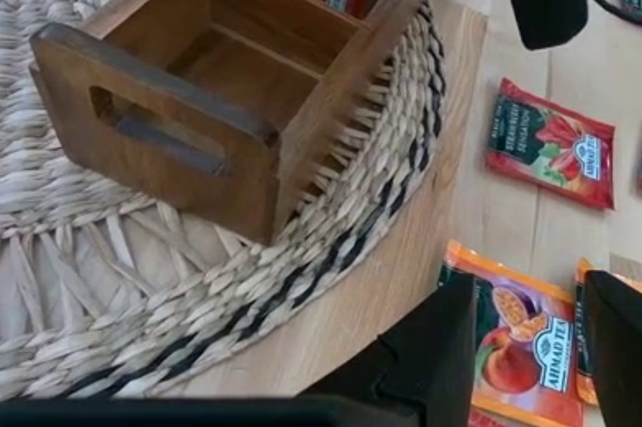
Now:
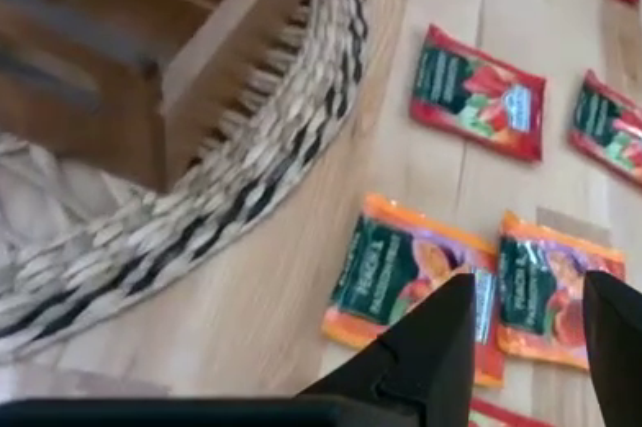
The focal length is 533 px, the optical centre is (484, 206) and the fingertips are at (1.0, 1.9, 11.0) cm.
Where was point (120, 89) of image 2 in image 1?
[245, 155]
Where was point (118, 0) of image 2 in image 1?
[230, 68]
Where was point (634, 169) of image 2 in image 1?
out of view
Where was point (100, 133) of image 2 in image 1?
[221, 192]
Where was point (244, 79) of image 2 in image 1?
[337, 136]
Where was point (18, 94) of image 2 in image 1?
[155, 159]
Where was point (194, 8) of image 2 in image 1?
[295, 74]
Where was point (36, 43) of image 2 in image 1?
[177, 118]
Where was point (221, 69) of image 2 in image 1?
[323, 130]
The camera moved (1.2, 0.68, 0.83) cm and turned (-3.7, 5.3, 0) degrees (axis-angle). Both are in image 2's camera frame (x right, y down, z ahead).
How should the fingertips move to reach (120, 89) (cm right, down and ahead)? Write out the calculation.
Same point in image 1: (245, 155)
Lens distortion: small
Without the rotation = (245, 155) rotated by (3.7, -5.3, 0) degrees = (181, 117)
Parallax in x = 181 - 120 = 61 px
Pixels from centre = 181 - 484 = -303 px
Depth = (focal length * move right - pixels from centre * move ahead) / parallax = (533 * 1.2 - (-303) * 0.83) / 61 = (639.6 - (-251.49)) / 61 = 891.09 / 61 = 14.6 cm
Right of the camera ≈ -10.1 cm
Down from the camera ≈ -3.3 cm
From the fingertips = (right, down, depth) - fingertips = (-10.1, -3.3, 14.6) - (1.0, 1.9, 11.0) = (-11.1, -5.2, 3.6) cm
Between the fingers? no
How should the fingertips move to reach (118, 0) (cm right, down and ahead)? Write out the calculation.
Same point in image 1: (230, 68)
Lens distortion: small
Without the rotation = (230, 68) rotated by (3.7, -5.3, 0) degrees = (161, 22)
Parallax in x = 161 - 118 = 43 px
Pixels from centre = 161 - 484 = -323 px
Depth = (focal length * move right - pixels from centre * move ahead) / parallax = (533 * 1.2 - (-323) * 0.83) / 43 = (639.6 - (-268.09)) / 43 = 907.69 / 43 = 21.1 cm
Right of the camera ≈ -14.7 cm
Down from the camera ≈ -8.3 cm
From the fingertips = (right, down, depth) - fingertips = (-14.7, -8.3, 21.1) - (1.0, 1.9, 11.0) = (-15.7, -10.2, 10.1) cm
Between the fingers? no
